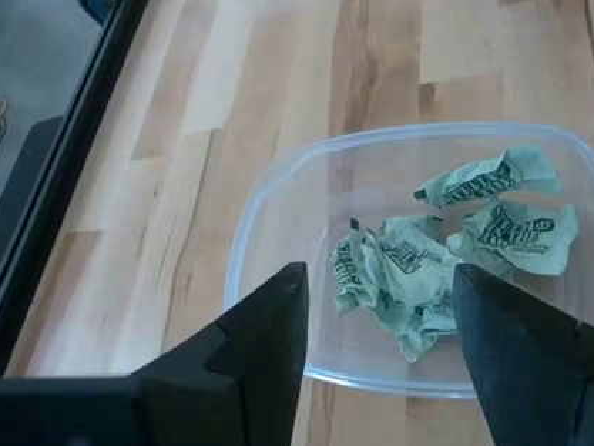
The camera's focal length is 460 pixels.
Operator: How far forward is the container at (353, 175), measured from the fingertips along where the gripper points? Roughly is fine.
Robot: about 0.14 metres
